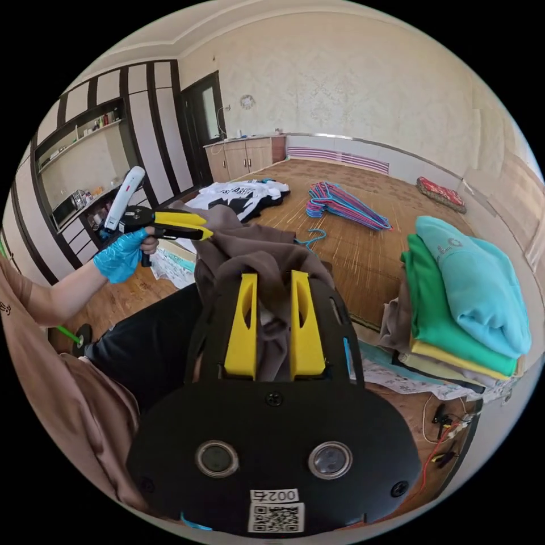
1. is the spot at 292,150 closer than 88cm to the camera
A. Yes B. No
B.
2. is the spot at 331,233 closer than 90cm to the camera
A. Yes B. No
A.
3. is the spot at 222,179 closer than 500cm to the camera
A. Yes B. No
A.
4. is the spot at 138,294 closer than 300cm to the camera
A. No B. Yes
B.
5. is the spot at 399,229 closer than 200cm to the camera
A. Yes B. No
A.
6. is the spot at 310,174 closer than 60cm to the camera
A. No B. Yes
A.
